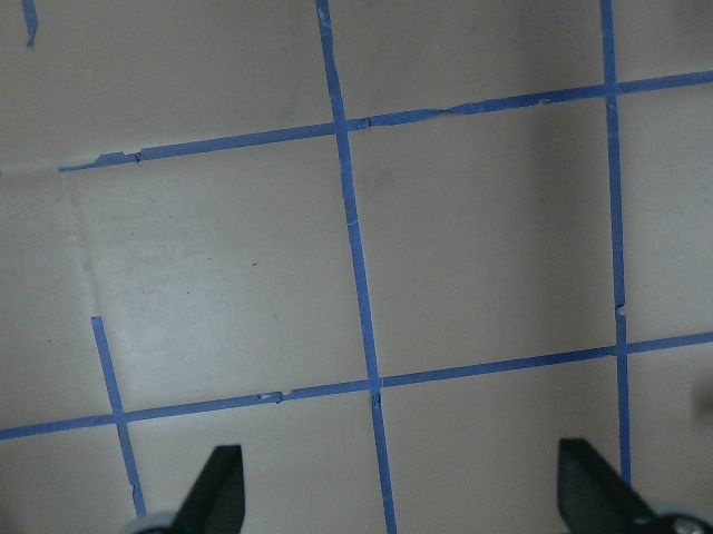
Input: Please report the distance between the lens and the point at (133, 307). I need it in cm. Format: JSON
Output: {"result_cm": 48.0}
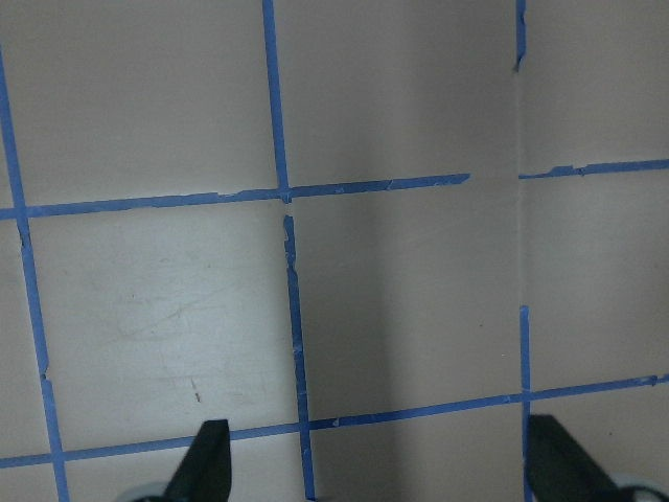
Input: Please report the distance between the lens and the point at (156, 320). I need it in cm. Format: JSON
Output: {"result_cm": 47.0}
